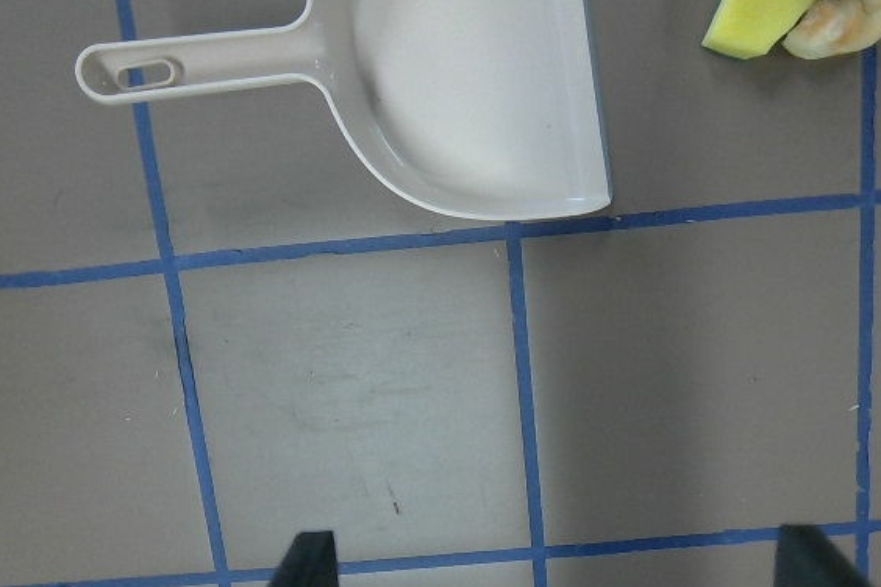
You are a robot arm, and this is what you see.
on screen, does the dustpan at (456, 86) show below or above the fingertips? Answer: In the shot, the dustpan at (456, 86) is above the fingertips.
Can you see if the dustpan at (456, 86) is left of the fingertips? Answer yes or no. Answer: yes
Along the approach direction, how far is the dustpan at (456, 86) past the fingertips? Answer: Something like 353mm.
